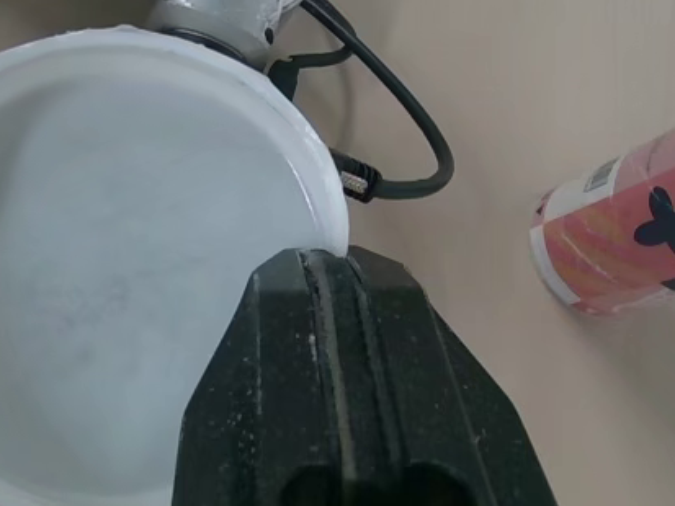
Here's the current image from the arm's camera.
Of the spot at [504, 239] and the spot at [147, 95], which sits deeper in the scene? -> spot at [504, 239]
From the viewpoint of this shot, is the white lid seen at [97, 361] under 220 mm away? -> yes
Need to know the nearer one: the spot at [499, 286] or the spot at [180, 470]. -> spot at [180, 470]
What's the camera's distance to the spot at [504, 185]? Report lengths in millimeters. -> 313
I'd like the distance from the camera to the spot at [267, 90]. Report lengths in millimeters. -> 103
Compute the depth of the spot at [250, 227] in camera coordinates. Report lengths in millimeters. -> 108
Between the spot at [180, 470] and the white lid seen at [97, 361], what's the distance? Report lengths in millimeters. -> 54
